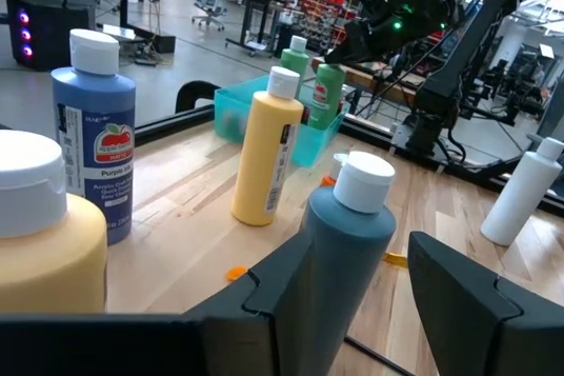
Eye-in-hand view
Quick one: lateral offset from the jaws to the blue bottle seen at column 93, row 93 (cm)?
Approximately 18.0 cm left.
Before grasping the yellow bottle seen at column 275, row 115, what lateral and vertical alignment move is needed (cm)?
Correction is 6.7 cm left and 1.3 cm up.
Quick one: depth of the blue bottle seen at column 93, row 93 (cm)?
Roughly 23.8 cm.
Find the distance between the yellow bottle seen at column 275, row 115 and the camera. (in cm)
Around 33.0 cm.
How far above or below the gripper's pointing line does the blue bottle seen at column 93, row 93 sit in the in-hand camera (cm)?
Shift 4.0 cm up to line up.
